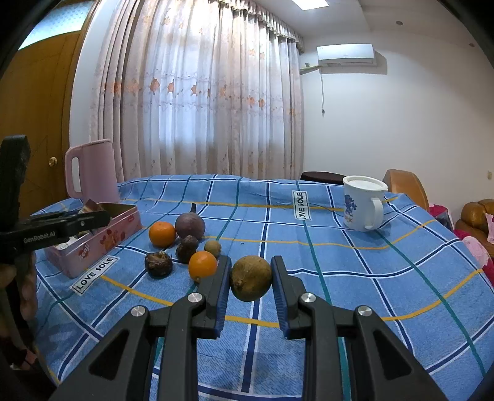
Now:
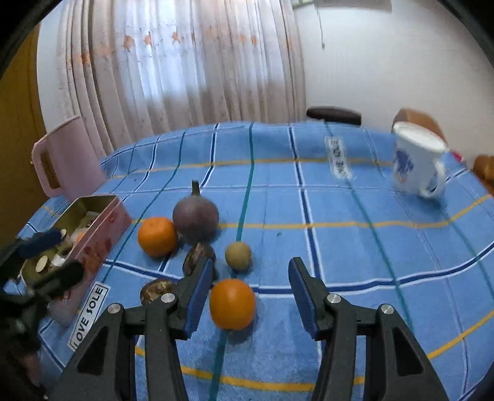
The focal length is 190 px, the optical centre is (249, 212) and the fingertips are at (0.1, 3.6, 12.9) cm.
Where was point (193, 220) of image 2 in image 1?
[188, 224]
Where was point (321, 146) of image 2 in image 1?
[289, 196]
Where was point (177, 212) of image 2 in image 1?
[179, 219]
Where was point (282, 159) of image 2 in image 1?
[258, 204]
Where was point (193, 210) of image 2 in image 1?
[189, 219]
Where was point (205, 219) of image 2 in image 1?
[196, 226]
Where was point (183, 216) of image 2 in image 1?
[183, 222]
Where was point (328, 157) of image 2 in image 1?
[293, 205]
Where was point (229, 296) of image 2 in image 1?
[201, 259]
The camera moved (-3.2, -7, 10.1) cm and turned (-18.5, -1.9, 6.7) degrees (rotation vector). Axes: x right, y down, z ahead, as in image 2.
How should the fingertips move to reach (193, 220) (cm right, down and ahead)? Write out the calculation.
Same point in image 1: (188, 224)
Lens distortion: small
Without the rotation = (188, 224) rotated by (18.5, 1.9, -6.7) degrees = (192, 169)
Parallax in y = 169 - 220 = -51 px
Pixels from centre = 169 - 212 = -43 px
Depth = (focal length · move down - pixels from centre · move ahead) / parallax = (190 · (-7) - (-43) · 10.1) / (-51) = (-1330 - (-434.3)) / (-51) = -895.7 / (-51) = 17.6 cm
Right of the camera = (x - centre x) · depth / focal length = (193 - 249) · 17.6 / 190 = -5.2 cm
Down from the camera = (y - centre y) · depth / focal length = (220 - 212) · 17.6 / 190 = 0.7 cm
Offset = (right, down, depth) - fingertips = (-5.2, 0.7, 17.6) - (0.1, 3.6, 12.9) = (-5.3, -2.9, 4.7) cm
Would closing now pinch that exact spot? no
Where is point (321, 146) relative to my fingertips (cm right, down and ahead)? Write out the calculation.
Same point in image 1: (289, 196)
Lens distortion: too large to triangulate
Depth by eye ≈ 30.6 cm
Right of the camera ≈ 12.9 cm
Down from the camera ≈ -11.8 cm
Offset = (right, down, depth) - fingertips = (12.9, -11.8, 30.6) - (0.1, 3.6, 12.9) = (12.8, -15.4, 17.7) cm
Would closing now pinch that exact spot? no
